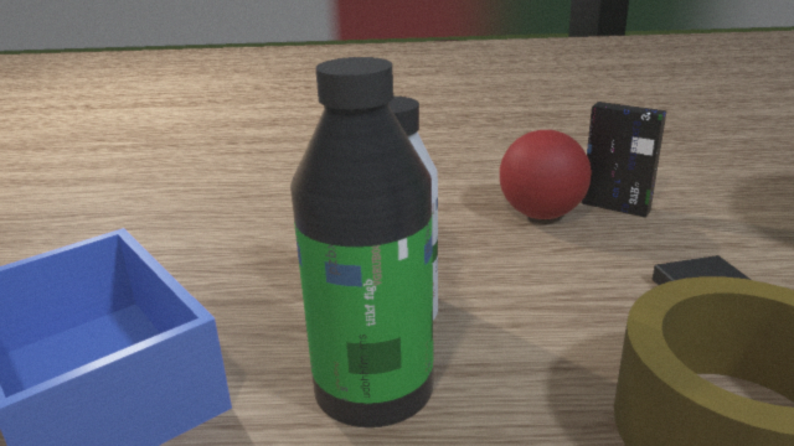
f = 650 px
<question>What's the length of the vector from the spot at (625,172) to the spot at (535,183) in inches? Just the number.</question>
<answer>3.0</answer>
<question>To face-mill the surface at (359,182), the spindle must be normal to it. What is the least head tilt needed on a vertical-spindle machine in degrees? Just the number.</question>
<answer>62</answer>
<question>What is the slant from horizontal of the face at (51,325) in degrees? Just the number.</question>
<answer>90</answer>
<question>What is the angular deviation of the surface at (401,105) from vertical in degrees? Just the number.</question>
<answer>89</answer>
